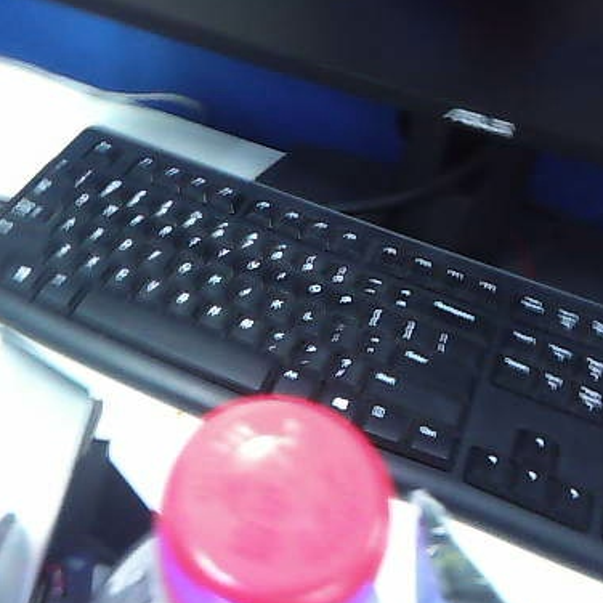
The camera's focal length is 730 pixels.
Compared with the jaws, the keyboard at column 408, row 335 is off to the right.
Viewed through the wrist-mounted camera, the red cap is displaced vertically from the gripper's boresight by 0.3 in up.
Along where the gripper points, the separation between its tips and the keyboard is 9.7 in.
The left/right gap between the gripper fingers and the red cap measures 0.3 in to the right.
